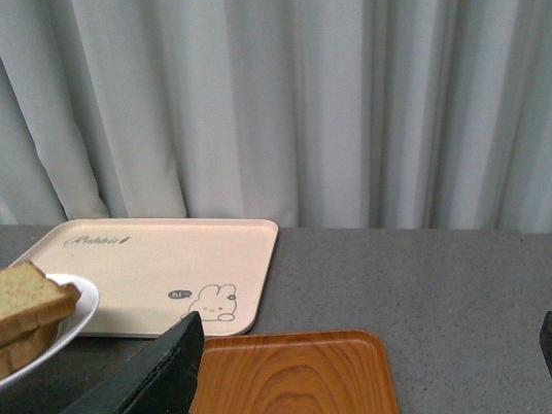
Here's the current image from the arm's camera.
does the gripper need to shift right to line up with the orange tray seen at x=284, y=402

no

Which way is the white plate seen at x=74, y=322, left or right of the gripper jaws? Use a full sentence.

To center on the white plate seen at x=74, y=322, the arm must translate left.

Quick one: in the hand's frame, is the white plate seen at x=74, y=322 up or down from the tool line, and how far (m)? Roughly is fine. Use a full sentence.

The TCP, moving up or down in the tool frame to center on the white plate seen at x=74, y=322, needs to go 0.20 m down.

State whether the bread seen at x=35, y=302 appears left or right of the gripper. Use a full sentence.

Relative to my fingers, the bread seen at x=35, y=302 is on my left.

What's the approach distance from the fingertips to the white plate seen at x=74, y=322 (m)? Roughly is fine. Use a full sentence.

Along the tool axis, the white plate seen at x=74, y=322 sits beyond the tool tip by 0.21 m.

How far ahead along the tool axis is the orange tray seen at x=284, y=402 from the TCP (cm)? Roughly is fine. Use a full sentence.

Only counting the approach direction, the orange tray seen at x=284, y=402 is forward of the fingertip plane by 19 cm.

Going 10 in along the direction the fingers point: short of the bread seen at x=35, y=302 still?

no

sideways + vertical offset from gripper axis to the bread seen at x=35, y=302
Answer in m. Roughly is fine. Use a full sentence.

To line the gripper up with the bread seen at x=35, y=302 in its own frame, it should move 0.27 m left and 0.17 m down.

